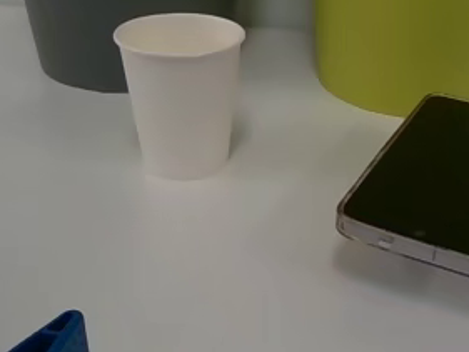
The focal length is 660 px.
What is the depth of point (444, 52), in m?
0.458
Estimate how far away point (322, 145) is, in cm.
43.7
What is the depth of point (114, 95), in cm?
48.7
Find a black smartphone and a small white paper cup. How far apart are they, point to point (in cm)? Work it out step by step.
Black smartphone: pixel (458, 186), depth ~ 32.5 cm
Small white paper cup: pixel (182, 85), depth ~ 35.0 cm
Difference across the image ~ 15.1 cm
Depth difference = 35.0 - 32.5 = 2.5 cm
Total distance = sqrt(difference across the image**2 + depth difference**2) = sqrt(15.1**2 + 2.5**2) = 15.3 cm
